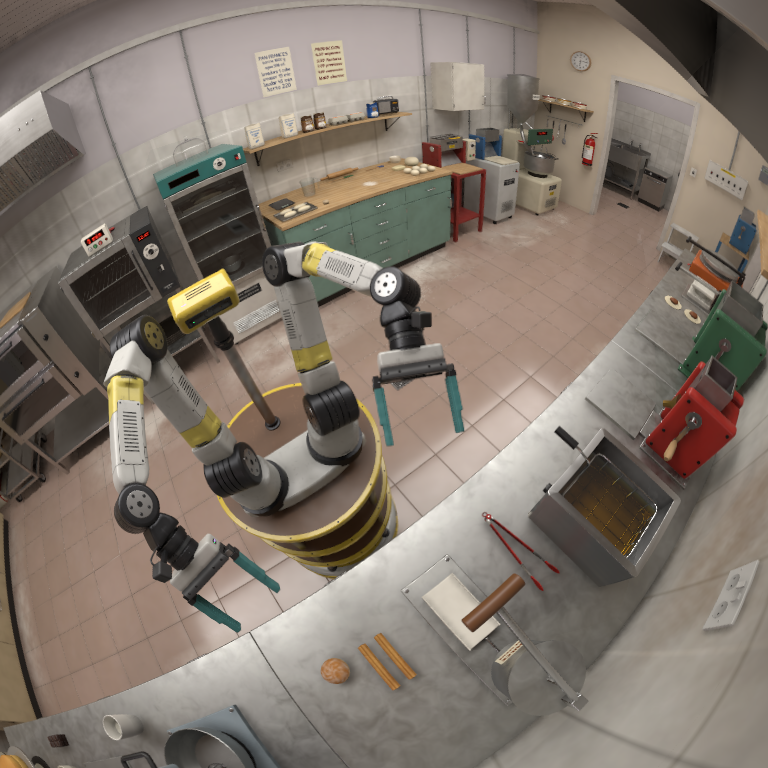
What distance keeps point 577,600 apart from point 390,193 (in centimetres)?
288.2

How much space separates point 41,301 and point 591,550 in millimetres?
2890

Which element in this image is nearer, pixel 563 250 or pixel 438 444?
pixel 438 444

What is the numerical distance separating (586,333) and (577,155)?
3200 mm

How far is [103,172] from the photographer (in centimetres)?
160.4

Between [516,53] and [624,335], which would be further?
[516,53]

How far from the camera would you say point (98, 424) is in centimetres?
211.9

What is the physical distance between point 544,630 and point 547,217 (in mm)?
4683

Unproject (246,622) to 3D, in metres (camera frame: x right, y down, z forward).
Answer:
(-0.728, 1.263, 1.429)

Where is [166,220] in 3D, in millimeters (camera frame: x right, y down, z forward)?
(-1758, -1322, 2195)

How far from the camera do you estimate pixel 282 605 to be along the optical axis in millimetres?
1495

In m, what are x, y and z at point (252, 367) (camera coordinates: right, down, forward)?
(-1.032, -0.130, 2.582)

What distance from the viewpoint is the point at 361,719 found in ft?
1.864

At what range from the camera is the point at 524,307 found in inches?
108.55

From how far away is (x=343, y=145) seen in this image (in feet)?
8.877

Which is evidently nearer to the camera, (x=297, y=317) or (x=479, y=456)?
(x=297, y=317)

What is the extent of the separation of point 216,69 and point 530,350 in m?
3.279

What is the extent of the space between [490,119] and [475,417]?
388.9 centimetres

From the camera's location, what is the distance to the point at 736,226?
1979 millimetres

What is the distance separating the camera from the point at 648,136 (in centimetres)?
382.3

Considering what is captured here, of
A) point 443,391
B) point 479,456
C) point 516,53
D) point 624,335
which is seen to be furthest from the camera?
point 516,53

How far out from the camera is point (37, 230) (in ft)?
4.796

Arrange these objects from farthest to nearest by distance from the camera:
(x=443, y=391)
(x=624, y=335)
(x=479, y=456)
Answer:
(x=443, y=391)
(x=479, y=456)
(x=624, y=335)
